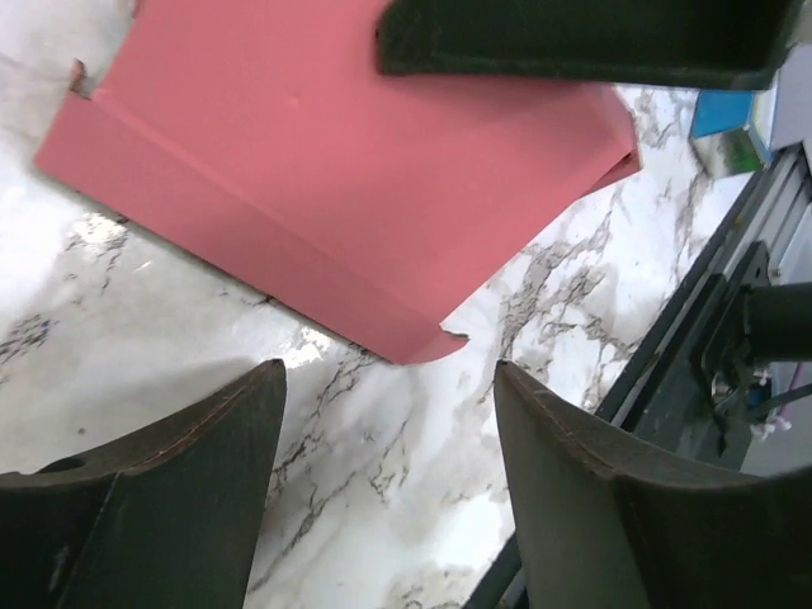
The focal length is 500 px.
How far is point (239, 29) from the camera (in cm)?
10.6
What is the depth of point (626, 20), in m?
0.10
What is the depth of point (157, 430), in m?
0.09
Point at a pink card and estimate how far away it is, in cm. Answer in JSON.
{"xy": [362, 196], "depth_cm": 13.5}
